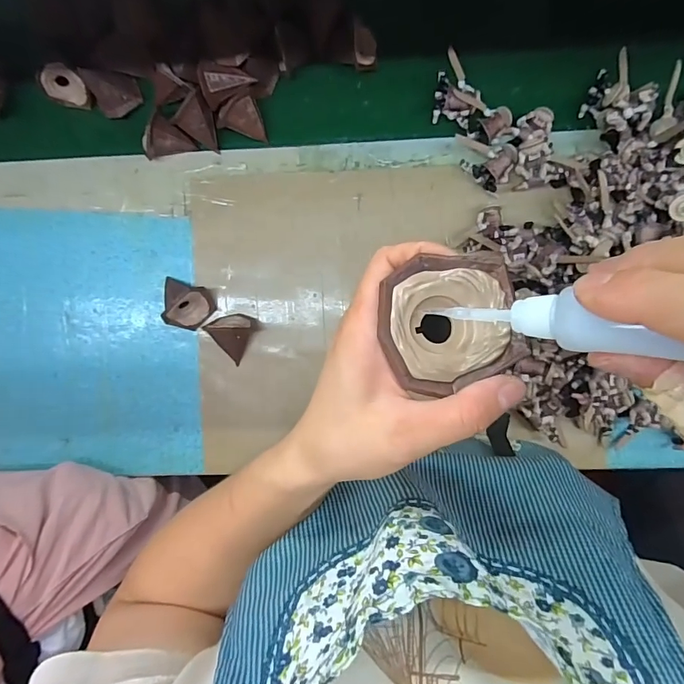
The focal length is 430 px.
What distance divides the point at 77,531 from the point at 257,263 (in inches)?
15.00

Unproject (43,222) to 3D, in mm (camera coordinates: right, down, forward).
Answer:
(-419, -168, 604)

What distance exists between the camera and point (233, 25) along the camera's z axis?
546 millimetres

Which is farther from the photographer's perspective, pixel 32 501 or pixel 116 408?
pixel 116 408

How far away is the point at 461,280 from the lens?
196mm

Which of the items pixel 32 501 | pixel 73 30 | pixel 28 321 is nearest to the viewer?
pixel 32 501

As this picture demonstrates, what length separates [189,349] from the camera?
0.60 meters

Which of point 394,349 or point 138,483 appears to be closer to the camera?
point 394,349

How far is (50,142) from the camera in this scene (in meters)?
0.64

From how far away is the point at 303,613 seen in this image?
0.20 m

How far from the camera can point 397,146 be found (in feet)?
1.88

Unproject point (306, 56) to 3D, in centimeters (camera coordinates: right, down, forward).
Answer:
(-4.7, -37.3, 56.3)

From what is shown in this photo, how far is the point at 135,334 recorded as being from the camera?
0.60 metres

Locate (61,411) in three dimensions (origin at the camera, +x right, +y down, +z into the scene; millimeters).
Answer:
(-405, 100, 620)

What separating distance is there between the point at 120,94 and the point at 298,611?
0.64m

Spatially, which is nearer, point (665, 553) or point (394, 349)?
point (394, 349)

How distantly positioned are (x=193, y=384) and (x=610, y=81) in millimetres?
670

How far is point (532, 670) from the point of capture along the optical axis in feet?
0.60

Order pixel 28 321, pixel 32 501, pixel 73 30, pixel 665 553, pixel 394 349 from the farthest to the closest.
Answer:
1. pixel 665 553
2. pixel 28 321
3. pixel 73 30
4. pixel 32 501
5. pixel 394 349

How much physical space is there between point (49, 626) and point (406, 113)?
706mm

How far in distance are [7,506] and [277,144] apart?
540mm

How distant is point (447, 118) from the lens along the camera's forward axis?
0.56 metres

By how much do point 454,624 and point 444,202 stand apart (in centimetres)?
48.6
